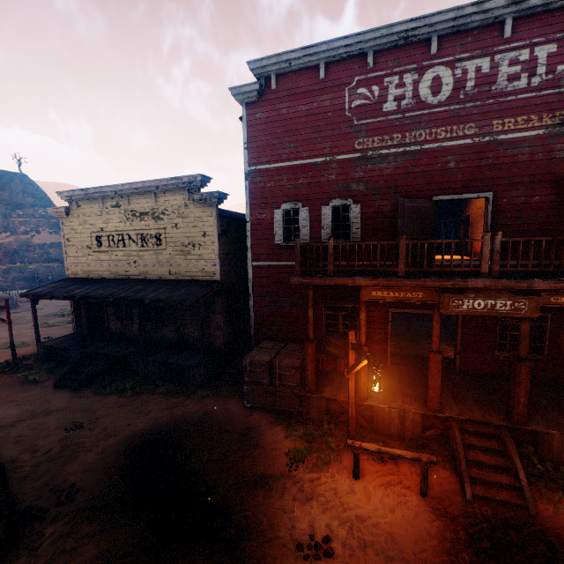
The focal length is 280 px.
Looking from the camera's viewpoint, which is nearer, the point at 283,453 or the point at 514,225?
the point at 283,453

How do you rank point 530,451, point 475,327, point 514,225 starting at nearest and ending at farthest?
point 530,451 < point 514,225 < point 475,327

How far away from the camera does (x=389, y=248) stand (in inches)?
414

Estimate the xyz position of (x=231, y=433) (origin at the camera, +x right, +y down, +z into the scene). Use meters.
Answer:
(-1.58, 4.72, 8.81)

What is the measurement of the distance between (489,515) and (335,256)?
8259 millimetres

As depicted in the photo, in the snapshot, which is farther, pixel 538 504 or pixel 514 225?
pixel 514 225

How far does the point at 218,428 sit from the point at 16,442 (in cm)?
610

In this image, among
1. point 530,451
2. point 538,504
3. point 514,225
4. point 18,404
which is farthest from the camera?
point 18,404

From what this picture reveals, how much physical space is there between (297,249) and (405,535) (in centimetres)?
692

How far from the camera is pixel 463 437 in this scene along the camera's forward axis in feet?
24.3

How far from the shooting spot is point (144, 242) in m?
14.1

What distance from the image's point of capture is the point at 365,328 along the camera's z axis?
8500 millimetres

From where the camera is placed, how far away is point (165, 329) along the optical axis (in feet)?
47.0

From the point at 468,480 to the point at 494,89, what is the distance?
11.2 m

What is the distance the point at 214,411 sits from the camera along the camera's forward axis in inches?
392

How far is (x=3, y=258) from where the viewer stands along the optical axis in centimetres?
3884

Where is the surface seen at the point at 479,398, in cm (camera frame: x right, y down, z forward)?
(601, 355, 857)

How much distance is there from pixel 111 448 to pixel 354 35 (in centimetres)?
1536

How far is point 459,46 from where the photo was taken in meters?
9.05

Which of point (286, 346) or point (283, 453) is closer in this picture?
point (283, 453)

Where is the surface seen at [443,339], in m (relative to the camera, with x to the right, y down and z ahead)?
(7.88, 2.81, 13.75)

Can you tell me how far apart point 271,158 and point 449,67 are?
663 centimetres

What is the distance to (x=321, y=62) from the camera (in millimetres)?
10367
